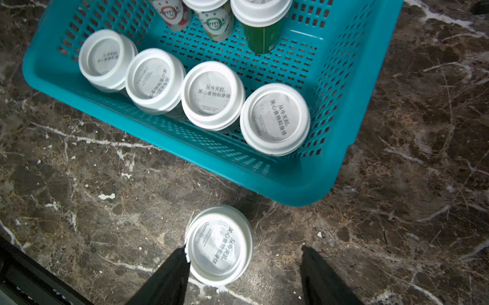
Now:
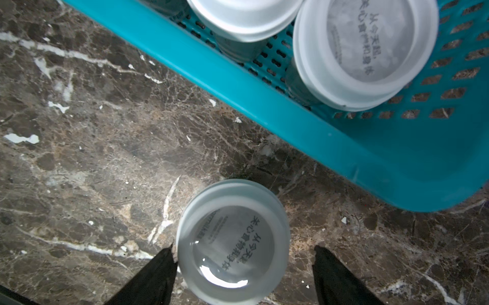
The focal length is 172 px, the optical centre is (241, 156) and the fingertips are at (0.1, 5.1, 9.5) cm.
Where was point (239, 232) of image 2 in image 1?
[220, 237]
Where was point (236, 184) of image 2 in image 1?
[218, 206]
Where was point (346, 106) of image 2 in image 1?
[273, 154]
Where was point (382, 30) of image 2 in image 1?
[286, 111]
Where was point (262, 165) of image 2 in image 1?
[248, 196]
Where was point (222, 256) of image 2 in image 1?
[212, 255]
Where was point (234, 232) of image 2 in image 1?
[217, 237]
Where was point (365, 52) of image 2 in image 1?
[280, 124]
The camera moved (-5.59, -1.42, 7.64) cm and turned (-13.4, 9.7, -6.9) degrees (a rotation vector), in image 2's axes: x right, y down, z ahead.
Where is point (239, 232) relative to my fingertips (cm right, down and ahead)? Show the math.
Same point in image 1: (220, 237)
Lens distortion: small
With the camera's turn undone = (220, 237) rotated by (13.4, -9.7, 6.9) degrees = (185, 189)
Shift in x = 185 - 239 = -54 px
Pixels from centre = 185 - 241 = -56 px
Depth = (focal length × move right - pixels from centre × move ahead) / shift = (172 × (-5.59) - (-56) × 7.64) / (-54) = (-961.48 - (-427.84)) / (-54) = -533.64 / (-54) = 9.9 cm
Right of the camera ≈ -0.1 cm
Down from the camera ≈ 4.1 cm
Offset = (right, down, depth) - fingertips = (-0.1, 4.1, 9.9) - (0.1, 5.1, 9.5) = (-0.2, -1.0, 0.4) cm
Between the fingers? maybe
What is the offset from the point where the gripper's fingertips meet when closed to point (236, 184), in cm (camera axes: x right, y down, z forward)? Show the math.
Same point in image 1: (218, 206)
Lens distortion: small
With the camera's turn undone = (218, 206) rotated by (13.4, -9.7, 6.9) degrees = (185, 161)
Shift in x = 185 - 236 = -51 px
Pixels from centre = 185 - 241 = -56 px
Depth = (focal length × move right - pixels from centre × move ahead) / shift = (172 × (-5.59) - (-56) × 7.64) / (-51) = (-961.48 - (-427.84)) / (-51) = -533.64 / (-51) = 10.5 cm
Right of the camera = (x - centre x) × depth / focal length = (236 - 241) × 10.5 / 172 = -0.3 cm
Down from the camera = (y - centre y) × depth / focal length = (184 - 156) × 10.5 / 172 = 1.7 cm
Offset = (right, down, depth) - fingertips = (-0.3, 1.7, 10.5) - (0.1, 5.1, 9.5) = (-0.4, -3.4, 1.0) cm
Between the fingers? no
